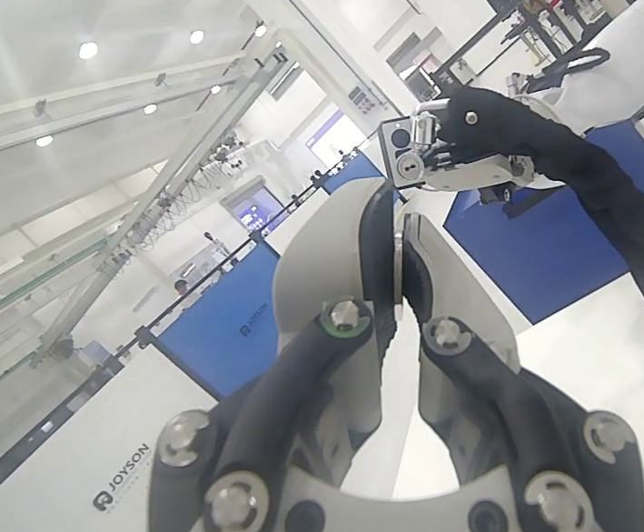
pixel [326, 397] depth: 0.08 m
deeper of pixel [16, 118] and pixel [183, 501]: pixel [16, 118]
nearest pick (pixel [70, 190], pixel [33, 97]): pixel [33, 97]
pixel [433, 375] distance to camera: 0.09 m
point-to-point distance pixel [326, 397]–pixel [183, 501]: 0.03 m
